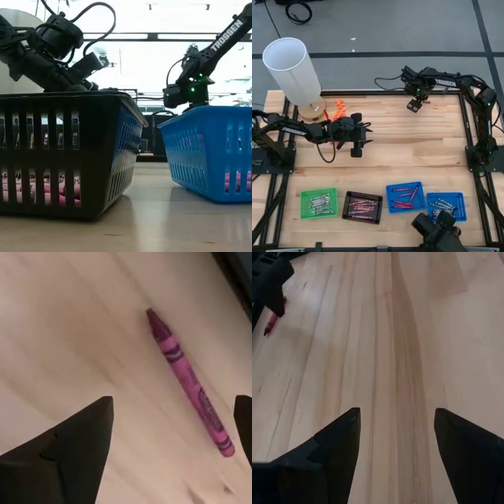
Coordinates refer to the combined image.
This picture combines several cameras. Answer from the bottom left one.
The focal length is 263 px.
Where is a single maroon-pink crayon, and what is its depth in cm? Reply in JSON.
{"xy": [188, 378], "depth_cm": 11.2}
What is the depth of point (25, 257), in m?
0.102
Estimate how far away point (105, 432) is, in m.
0.093
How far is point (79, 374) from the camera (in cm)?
12.2
